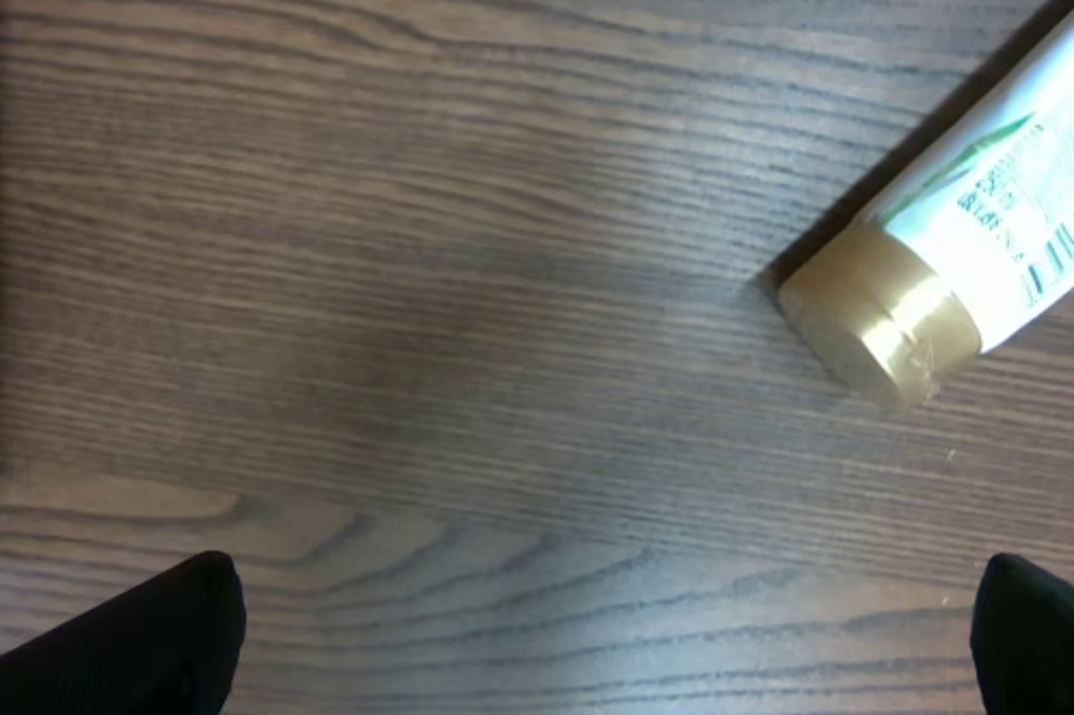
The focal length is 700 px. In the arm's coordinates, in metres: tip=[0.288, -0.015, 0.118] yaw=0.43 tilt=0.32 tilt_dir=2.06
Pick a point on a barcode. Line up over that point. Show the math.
Barcode: at (1053, 260)
Spot straight below the gripper: (603, 396)
Offset right in the image: about 0.111 m
Offset up in the image: about 0.045 m
Image right, in the arm's axes = (cos(yaw), sin(yaw)) = (cos(0.43), sin(0.43)) = (0.909, 0.417)
Image up, in the arm's axes = (-sin(yaw), cos(yaw)) = (-0.417, 0.909)
Move = offset right * image right + offset up * image up = 0.111 * (0.909, 0.417) + 0.045 * (-0.417, 0.909) = (0.082, 0.087) m
Target = tip + move = (0.288, -0.015) + (0.082, 0.087) = (0.370, 0.072) m
Distance to move = sqrt(0.082^2 + 0.087^2) = 0.120 m
Lined up already (within 0.02 m)? 0.120 >= 0.02, so no
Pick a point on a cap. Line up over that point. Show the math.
Cap: at (880, 318)
Spot straight below the gripper: (603, 396)
Offset right in the image: about 0.067 m
Offset up in the image: about 0.031 m
Image right, in the arm's axes = (cos(yaw), sin(yaw)) = (cos(0.43), sin(0.43)) = (0.909, 0.417)
Image up, in the arm's axes = (-sin(yaw), cos(yaw)) = (-0.417, 0.909)
Move = offset right * image right + offset up * image up = 0.067 * (0.909, 0.417) + 0.031 * (-0.417, 0.909) = (0.048, 0.056) m
Target = tip + move = (0.288, -0.015) + (0.048, 0.056) = (0.336, 0.041) m
Distance to move = sqrt(0.048^2 + 0.056^2) = 0.074 m
Lined up already (within 0.02 m)? 0.074 >= 0.02, so no
